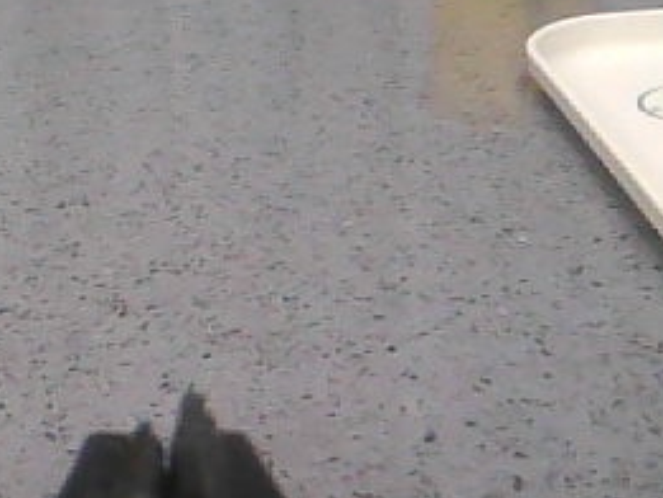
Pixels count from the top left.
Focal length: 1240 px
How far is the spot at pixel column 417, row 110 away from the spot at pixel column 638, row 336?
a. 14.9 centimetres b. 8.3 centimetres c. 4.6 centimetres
a. 14.9 centimetres
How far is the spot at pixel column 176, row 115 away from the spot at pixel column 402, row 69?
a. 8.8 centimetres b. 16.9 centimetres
a. 8.8 centimetres
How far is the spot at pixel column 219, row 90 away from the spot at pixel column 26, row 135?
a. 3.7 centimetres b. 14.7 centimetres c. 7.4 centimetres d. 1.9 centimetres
c. 7.4 centimetres
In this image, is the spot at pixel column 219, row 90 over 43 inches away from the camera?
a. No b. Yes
a. No
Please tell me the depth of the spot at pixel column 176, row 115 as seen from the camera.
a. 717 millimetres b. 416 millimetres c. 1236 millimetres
b. 416 millimetres
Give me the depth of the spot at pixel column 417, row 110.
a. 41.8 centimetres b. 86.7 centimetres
a. 41.8 centimetres
